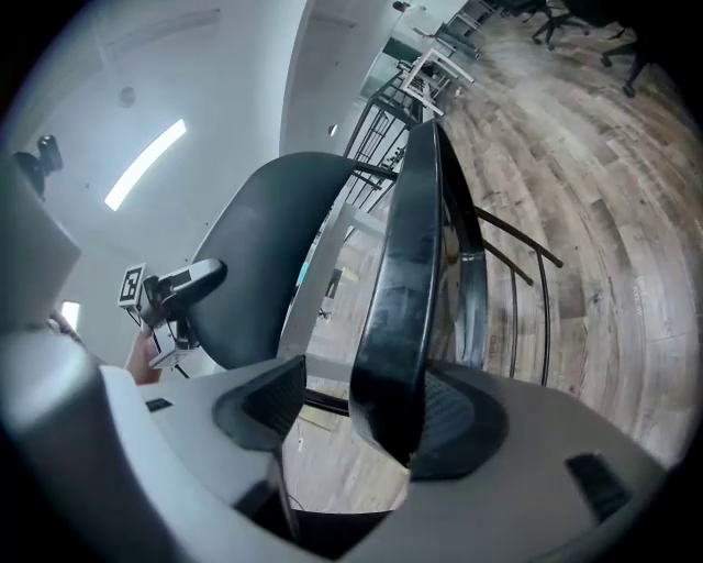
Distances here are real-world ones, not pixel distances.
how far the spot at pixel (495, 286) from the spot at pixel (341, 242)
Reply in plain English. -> About 28.6 inches, straight-line.
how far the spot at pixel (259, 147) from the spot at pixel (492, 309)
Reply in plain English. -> About 165.7 inches, straight-line.
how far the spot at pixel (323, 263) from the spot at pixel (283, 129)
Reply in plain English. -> About 132.1 inches, straight-line.
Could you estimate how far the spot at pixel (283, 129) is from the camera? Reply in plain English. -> Roughly 88.7 inches.
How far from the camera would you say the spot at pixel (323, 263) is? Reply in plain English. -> I'd say 18.4 inches.
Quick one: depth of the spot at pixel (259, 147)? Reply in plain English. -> It's 101.8 inches away.
